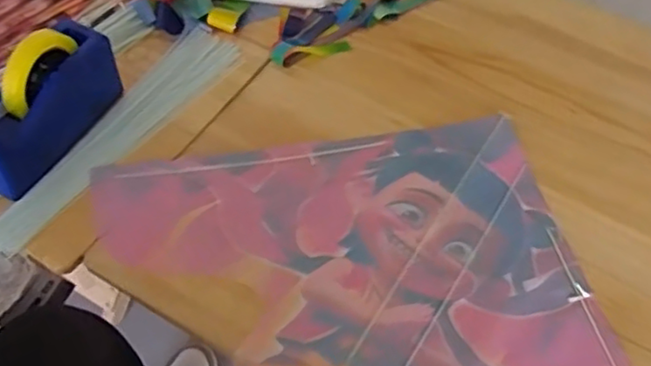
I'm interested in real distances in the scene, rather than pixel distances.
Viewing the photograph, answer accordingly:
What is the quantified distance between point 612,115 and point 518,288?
0.993 feet

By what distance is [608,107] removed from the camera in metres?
0.855

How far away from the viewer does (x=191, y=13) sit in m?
0.906

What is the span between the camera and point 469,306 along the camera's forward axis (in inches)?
26.80

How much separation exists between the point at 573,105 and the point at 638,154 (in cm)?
10.4

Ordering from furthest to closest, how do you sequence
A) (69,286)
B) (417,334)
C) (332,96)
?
(332,96), (69,286), (417,334)

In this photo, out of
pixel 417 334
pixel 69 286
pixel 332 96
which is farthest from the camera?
pixel 332 96

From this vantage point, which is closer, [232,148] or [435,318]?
[435,318]

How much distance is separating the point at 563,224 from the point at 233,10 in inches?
20.74

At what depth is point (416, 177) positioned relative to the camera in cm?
77.4

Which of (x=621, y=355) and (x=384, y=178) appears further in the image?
(x=384, y=178)

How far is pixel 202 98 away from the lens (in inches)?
32.40

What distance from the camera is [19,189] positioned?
2.320ft

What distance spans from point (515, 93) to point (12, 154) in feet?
2.052

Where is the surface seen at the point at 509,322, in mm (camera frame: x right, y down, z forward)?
(194, 148, 676)

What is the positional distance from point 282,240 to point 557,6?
579mm

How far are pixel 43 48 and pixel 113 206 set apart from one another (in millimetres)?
185

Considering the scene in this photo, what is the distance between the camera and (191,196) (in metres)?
0.742

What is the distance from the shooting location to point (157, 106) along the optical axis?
81.2 centimetres

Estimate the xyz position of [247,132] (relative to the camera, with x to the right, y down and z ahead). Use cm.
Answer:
(-9.7, -6.3, 80.1)

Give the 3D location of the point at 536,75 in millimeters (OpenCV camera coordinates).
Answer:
(289, -147, 894)

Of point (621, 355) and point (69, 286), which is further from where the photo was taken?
point (69, 286)

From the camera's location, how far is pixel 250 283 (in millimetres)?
680
